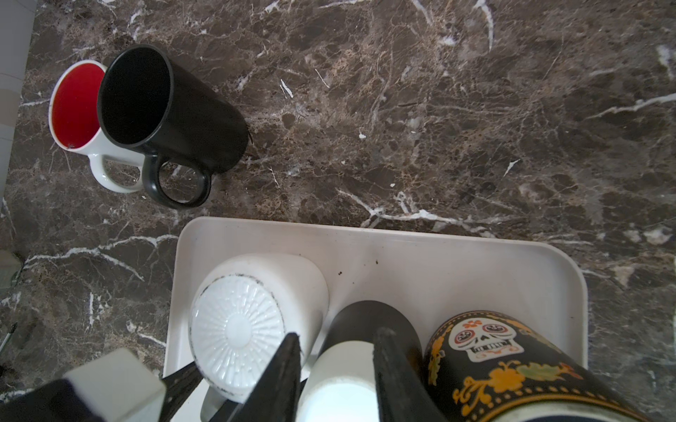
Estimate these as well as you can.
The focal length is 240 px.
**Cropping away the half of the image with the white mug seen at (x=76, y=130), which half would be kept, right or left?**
Right.

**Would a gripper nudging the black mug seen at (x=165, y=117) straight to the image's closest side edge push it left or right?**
Left.

